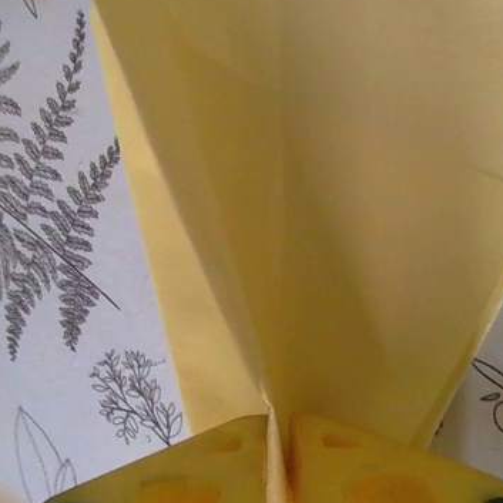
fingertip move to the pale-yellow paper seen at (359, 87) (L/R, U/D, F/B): 0 inches to the right, 2 inches up, 1 inch forward
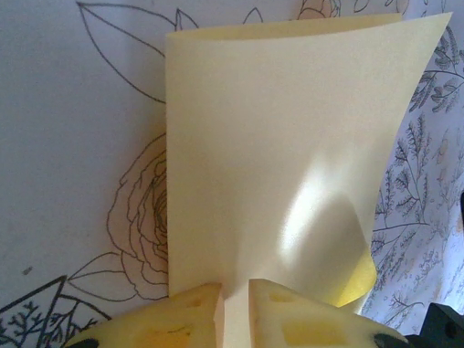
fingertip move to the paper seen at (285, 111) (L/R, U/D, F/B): 0 inches to the right, 2 inches up, 0 inches forward
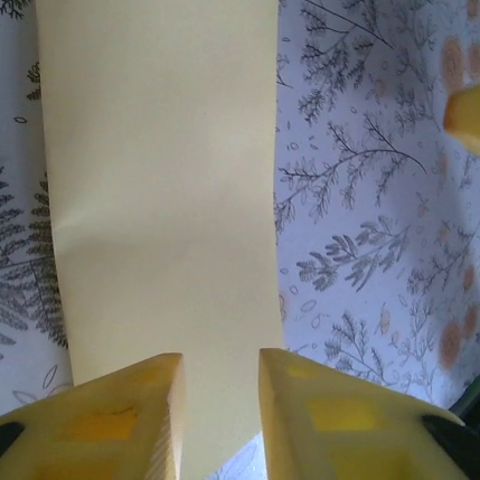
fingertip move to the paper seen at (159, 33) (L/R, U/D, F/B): 1 inch to the left, 2 inches up, 3 inches forward
